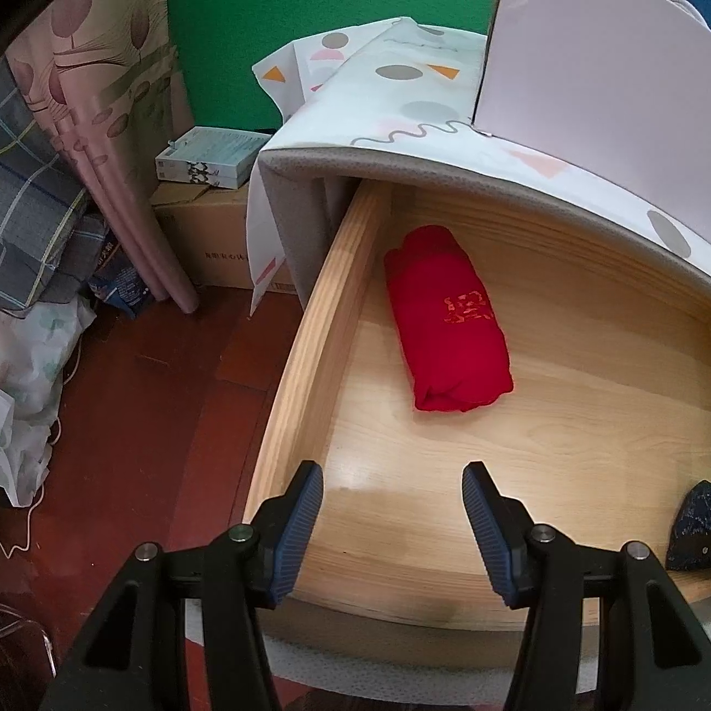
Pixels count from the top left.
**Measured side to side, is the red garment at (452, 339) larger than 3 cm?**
yes

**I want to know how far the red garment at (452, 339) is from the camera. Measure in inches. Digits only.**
7.6

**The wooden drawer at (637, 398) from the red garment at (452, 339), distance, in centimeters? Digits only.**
19.2

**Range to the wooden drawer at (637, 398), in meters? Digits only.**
0.239

